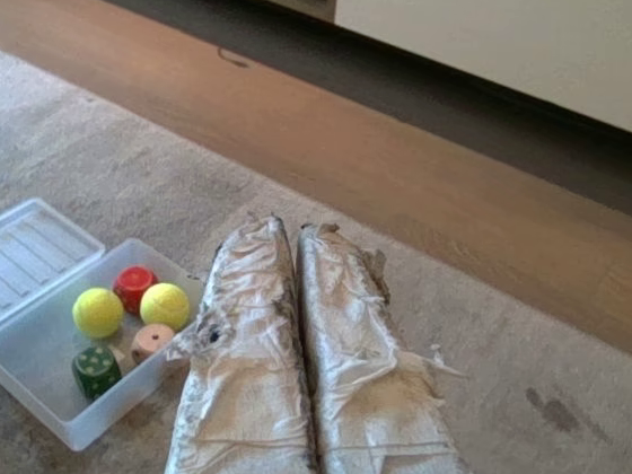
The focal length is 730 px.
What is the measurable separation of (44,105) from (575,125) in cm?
102.0

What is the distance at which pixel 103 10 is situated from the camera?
5.570ft

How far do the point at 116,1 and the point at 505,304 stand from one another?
1190 mm

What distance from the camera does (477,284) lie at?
1.119 meters

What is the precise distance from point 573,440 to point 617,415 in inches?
3.08

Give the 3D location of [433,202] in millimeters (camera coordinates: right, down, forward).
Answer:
(191, -55, 1256)

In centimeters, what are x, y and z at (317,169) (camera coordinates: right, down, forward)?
(-0.3, -11.5, 129.7)

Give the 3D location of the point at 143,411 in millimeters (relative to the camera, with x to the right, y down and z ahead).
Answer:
(-218, 219, 881)

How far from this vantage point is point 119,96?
1421 millimetres

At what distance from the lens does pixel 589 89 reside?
1272 mm

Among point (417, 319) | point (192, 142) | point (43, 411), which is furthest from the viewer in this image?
point (192, 142)

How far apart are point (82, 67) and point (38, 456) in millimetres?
928

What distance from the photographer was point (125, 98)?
1.416 m

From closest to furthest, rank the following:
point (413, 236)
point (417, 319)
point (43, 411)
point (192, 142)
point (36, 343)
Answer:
point (43, 411) < point (36, 343) < point (417, 319) < point (413, 236) < point (192, 142)

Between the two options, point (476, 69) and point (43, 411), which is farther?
point (476, 69)

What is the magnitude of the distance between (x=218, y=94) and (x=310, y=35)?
1.072 ft

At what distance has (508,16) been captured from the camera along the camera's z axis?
4.178 ft

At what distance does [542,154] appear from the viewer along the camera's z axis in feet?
4.581

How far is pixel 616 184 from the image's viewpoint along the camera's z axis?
1.348 meters

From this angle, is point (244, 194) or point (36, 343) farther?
point (244, 194)

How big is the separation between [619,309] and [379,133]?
1.734ft

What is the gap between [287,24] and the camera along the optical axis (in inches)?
67.49
